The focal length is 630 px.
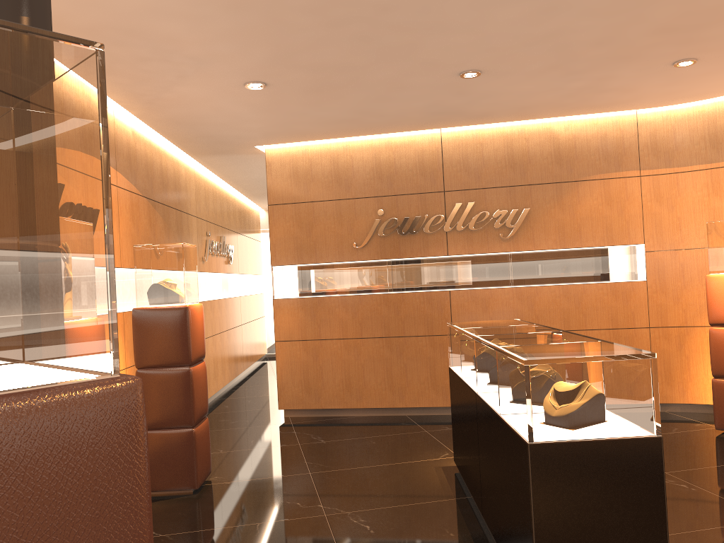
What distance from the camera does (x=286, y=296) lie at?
762 centimetres

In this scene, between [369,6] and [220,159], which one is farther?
[220,159]

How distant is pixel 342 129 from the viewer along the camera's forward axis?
6964mm

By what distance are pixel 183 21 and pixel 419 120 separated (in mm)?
3316

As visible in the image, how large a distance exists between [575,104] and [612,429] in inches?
178

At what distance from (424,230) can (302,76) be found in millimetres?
2693

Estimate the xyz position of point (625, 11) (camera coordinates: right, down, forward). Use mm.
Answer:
(1751, -1727, 4168)

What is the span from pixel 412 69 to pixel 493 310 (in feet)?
10.3

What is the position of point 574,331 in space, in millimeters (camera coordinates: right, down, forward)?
(2375, 668, 7008)

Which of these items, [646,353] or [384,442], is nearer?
[646,353]

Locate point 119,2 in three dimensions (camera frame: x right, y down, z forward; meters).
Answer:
(-1.41, -1.56, 3.65)

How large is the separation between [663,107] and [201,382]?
5585mm

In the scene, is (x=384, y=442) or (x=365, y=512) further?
(x=384, y=442)

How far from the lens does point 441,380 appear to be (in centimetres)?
728

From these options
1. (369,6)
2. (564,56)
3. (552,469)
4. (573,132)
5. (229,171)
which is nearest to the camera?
(552,469)

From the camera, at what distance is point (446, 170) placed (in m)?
7.27

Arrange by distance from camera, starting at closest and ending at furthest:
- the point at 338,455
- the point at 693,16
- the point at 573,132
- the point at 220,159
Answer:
the point at 693,16, the point at 338,455, the point at 573,132, the point at 220,159

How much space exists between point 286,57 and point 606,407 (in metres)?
3.33

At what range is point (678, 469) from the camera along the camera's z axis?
4.93m

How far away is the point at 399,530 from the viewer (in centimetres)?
403

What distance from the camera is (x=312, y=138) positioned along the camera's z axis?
7.33 meters

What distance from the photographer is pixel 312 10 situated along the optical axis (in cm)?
390

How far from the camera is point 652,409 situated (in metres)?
2.82
